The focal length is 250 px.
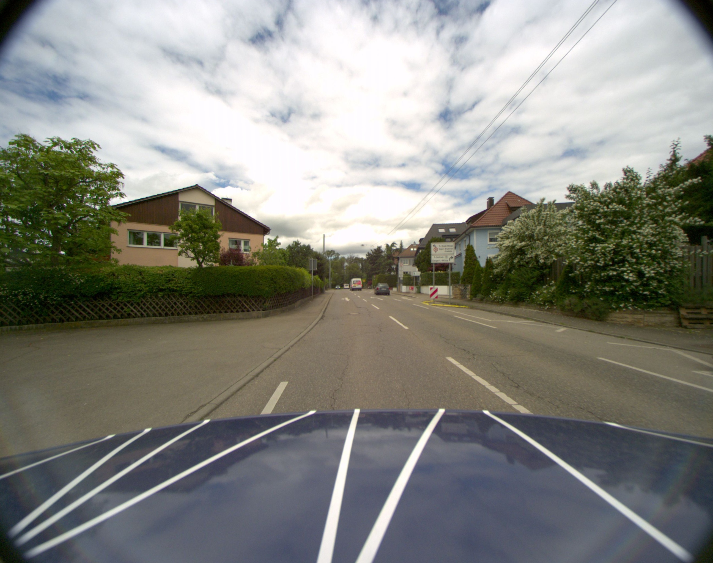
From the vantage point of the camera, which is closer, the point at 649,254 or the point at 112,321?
the point at 649,254

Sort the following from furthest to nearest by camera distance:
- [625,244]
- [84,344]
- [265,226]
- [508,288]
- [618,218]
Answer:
[265,226], [508,288], [618,218], [625,244], [84,344]

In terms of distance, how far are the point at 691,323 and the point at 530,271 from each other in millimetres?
5357

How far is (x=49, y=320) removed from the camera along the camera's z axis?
8.69 m

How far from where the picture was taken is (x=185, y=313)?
32.6 ft

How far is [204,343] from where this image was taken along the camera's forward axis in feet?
24.3

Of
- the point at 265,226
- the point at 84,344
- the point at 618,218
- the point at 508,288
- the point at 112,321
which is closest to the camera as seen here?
the point at 84,344

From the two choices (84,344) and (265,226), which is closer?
(84,344)

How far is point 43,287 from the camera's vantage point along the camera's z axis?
8469 millimetres

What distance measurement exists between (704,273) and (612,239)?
3220 mm

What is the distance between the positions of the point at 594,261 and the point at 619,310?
1.90 m

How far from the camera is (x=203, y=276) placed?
9.86 m

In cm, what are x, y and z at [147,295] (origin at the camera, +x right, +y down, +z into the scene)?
(-791, 41, 942)

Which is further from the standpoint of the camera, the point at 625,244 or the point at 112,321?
the point at 112,321

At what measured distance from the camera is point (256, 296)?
34.2ft

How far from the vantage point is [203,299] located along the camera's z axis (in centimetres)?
1072

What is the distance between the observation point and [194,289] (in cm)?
974

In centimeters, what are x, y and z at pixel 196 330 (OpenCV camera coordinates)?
(-587, 167, 913)

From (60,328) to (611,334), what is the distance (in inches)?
722

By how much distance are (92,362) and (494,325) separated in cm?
1197

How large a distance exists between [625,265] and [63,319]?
19.3 meters

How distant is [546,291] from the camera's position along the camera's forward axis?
12084 mm

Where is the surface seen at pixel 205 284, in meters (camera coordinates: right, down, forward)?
(-5.96, 0.01, 9.80)
